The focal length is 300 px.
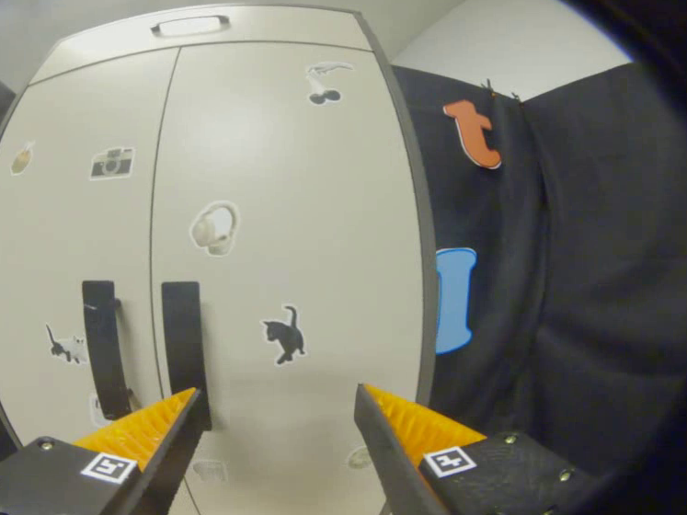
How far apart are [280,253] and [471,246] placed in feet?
2.107

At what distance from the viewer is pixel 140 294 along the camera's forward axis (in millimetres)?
210

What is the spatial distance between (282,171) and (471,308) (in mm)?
691

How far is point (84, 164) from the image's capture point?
0.634ft

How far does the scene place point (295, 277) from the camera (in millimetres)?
253

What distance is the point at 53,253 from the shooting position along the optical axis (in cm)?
17.9

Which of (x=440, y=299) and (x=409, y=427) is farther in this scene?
(x=440, y=299)

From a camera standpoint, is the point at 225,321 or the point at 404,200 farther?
the point at 404,200

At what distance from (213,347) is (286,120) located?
256 millimetres

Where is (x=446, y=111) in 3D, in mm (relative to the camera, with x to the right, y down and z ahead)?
(330, -478, 733)

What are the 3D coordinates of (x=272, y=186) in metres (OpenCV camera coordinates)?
(-0.061, -0.074, 0.252)

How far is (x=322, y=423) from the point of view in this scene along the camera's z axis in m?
0.255

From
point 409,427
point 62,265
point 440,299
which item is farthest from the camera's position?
point 440,299

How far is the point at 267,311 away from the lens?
0.801 feet

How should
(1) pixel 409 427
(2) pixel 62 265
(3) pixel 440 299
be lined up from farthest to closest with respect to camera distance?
1. (3) pixel 440 299
2. (2) pixel 62 265
3. (1) pixel 409 427

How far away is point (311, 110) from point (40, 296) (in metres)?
0.357

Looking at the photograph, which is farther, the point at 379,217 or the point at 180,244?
the point at 379,217

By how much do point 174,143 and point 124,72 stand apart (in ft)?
0.528

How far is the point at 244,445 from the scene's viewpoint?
0.759 feet

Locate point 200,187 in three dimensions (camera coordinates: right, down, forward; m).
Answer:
(-0.124, -0.074, 0.234)

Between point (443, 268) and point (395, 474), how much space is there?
697 millimetres

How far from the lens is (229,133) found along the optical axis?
9.58 inches

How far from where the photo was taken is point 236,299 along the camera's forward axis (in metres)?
0.237
